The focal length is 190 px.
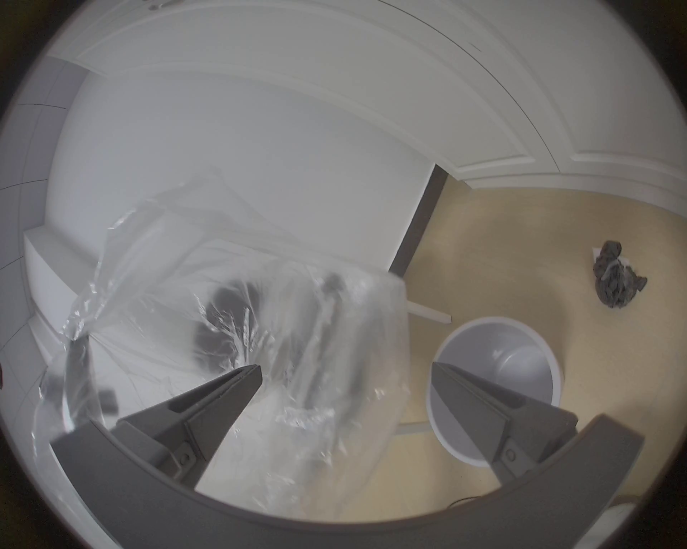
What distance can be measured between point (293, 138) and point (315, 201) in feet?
0.92

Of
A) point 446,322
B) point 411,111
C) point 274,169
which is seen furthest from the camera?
point 274,169

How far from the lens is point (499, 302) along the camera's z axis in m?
0.42

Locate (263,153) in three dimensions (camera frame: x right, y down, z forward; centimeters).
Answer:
(-31.7, -49.1, 62.8)

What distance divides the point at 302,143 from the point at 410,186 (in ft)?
1.68

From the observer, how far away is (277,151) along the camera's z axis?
0.64 meters

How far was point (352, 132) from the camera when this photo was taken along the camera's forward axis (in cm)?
65.7

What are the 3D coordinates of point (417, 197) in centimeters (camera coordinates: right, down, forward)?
(35.7, -37.3, 80.5)

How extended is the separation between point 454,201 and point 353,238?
0.49 m

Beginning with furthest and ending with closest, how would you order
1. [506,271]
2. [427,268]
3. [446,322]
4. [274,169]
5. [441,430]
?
[427,268] > [274,169] > [446,322] > [506,271] > [441,430]

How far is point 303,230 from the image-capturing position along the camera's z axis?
76.6 centimetres

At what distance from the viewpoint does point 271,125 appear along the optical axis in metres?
0.59

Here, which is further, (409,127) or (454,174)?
(454,174)

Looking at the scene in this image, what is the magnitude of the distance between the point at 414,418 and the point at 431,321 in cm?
36.5

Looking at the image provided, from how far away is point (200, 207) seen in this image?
644 mm

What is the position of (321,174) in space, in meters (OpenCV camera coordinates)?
(-0.086, -0.414, 0.701)

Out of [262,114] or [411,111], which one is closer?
[411,111]

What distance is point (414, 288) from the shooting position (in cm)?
81.7

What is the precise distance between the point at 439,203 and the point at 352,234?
0.47 metres

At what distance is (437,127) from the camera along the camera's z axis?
1.233 ft

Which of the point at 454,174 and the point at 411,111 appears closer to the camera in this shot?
the point at 411,111

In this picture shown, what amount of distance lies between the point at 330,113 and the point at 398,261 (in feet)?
2.44

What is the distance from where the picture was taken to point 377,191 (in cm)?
76.4
